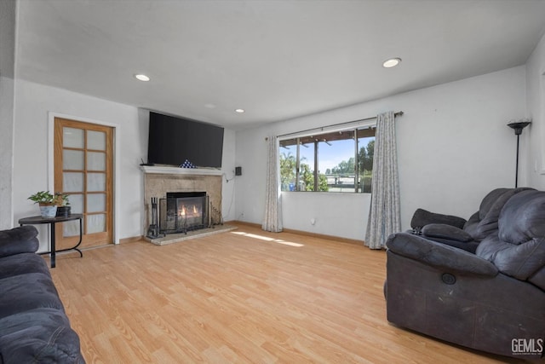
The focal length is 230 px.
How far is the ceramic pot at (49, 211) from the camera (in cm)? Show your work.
Edge pixels: (40, 211), (56, 211)
Physical span ≈ 21.3 cm
Span in the image = 56 − 40 = 16 px
Distance from the camera = focal length × physical span / span in the image = 230 × 21.3 / 16 = 306.2 cm
